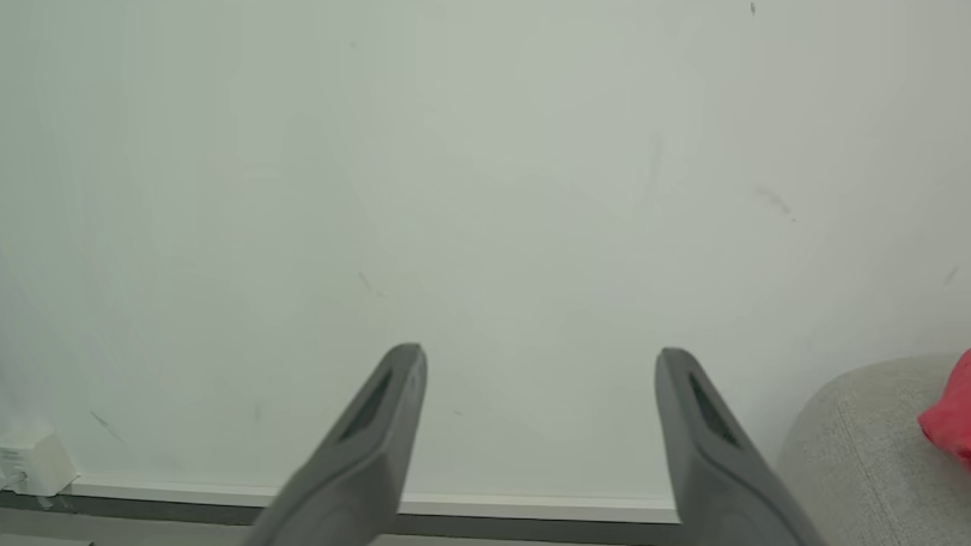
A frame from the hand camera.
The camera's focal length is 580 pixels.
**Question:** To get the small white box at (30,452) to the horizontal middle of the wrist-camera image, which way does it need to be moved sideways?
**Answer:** Right.

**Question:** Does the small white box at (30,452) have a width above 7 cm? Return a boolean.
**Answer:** True

